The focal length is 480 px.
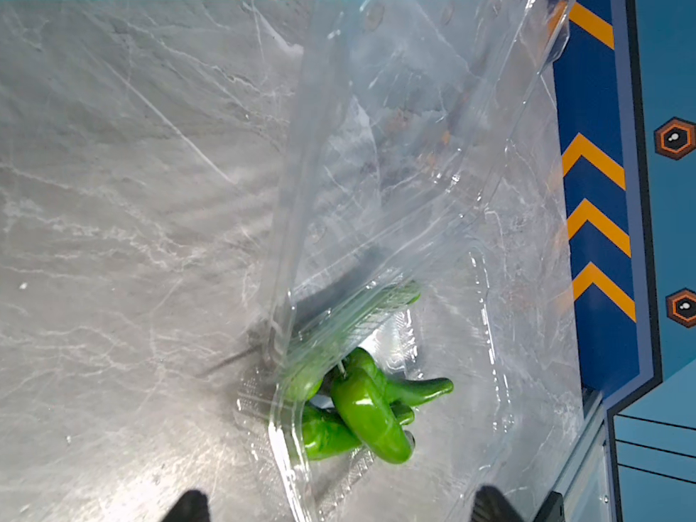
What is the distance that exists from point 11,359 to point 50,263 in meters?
0.031

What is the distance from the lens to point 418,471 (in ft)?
1.084

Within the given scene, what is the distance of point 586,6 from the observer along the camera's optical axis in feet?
1.948

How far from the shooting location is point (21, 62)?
154 mm

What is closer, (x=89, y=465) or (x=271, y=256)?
(x=89, y=465)

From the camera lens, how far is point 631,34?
0.571 metres

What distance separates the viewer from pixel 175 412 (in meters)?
0.195

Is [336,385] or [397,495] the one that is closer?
[336,385]

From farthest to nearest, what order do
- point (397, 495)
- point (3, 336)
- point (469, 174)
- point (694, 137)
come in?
point (694, 137) → point (469, 174) → point (397, 495) → point (3, 336)

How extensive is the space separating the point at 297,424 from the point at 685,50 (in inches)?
23.40

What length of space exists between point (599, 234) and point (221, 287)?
585 millimetres

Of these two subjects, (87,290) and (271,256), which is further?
(271,256)

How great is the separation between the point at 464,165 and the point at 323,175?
6.48 inches

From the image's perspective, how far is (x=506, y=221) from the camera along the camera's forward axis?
0.445 metres

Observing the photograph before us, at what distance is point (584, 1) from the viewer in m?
0.594

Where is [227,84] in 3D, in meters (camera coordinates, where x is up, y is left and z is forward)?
(0.075, 0.055, 0.214)

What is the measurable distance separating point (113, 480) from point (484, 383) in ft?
1.004

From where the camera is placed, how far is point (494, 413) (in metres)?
0.421

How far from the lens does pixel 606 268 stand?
0.647 m

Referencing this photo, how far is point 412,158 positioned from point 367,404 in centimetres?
16.2

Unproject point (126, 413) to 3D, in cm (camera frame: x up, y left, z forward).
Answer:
(-5.3, 8.3, 18.1)

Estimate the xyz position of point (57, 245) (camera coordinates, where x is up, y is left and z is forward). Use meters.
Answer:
(0.005, 0.100, 0.163)

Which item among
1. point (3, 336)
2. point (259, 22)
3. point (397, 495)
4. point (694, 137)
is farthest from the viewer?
point (694, 137)
